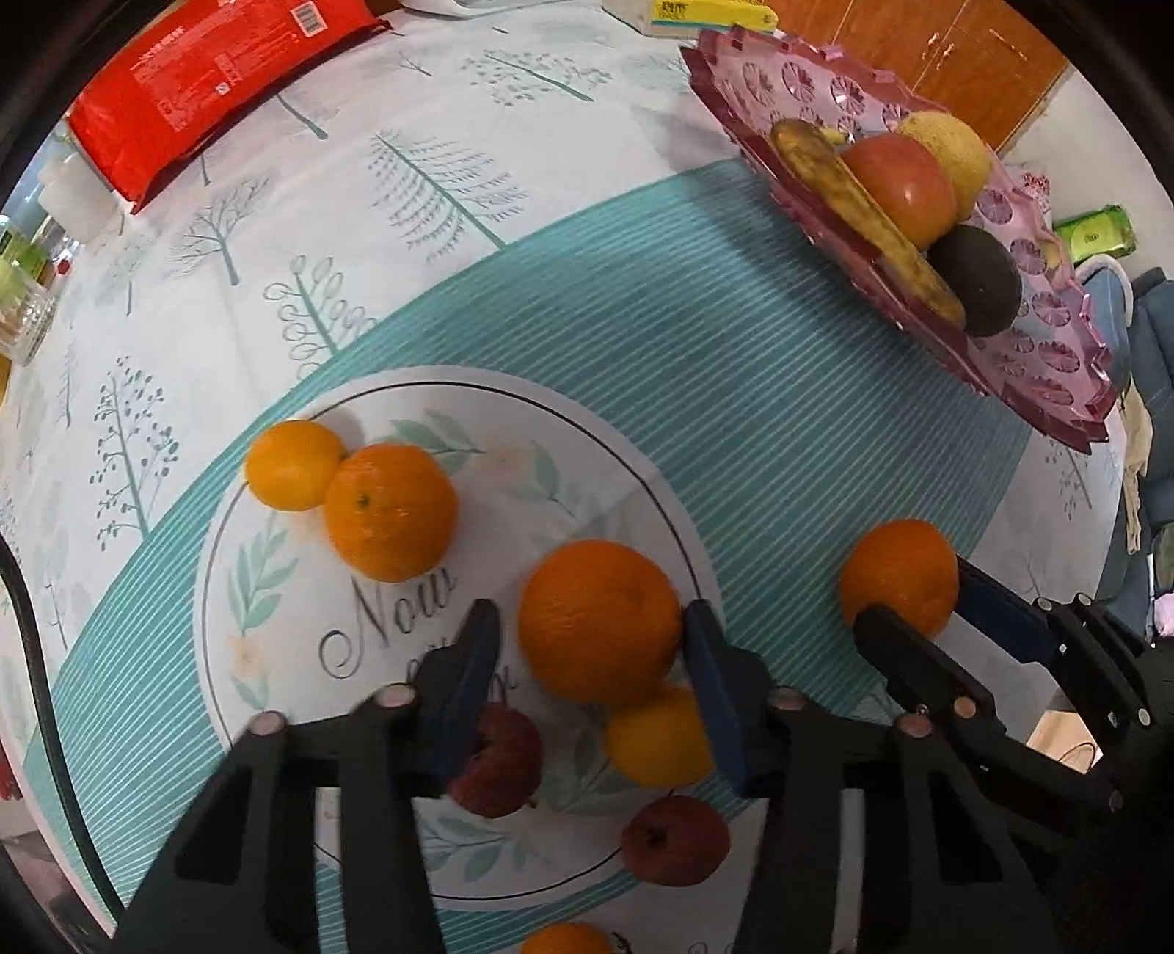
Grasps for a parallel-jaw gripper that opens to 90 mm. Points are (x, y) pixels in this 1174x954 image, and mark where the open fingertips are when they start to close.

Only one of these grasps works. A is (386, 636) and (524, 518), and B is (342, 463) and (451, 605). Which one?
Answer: B

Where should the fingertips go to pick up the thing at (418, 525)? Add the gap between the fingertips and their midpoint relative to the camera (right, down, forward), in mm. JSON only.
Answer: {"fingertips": [[368, 609], [445, 430]], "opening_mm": 62, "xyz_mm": [-56, 7, 133]}

